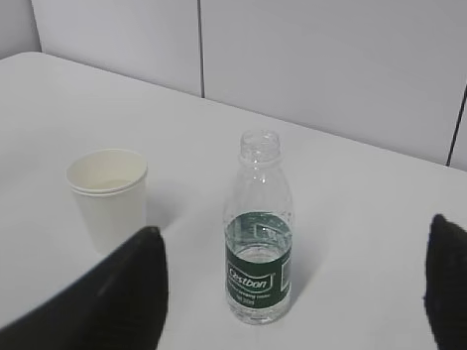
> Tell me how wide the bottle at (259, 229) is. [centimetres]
Around 6 cm.
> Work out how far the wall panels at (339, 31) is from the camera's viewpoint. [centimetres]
Around 67 cm.
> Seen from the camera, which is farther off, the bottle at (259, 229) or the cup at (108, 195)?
The cup.
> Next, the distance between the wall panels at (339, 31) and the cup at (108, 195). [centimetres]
Around 38 cm.
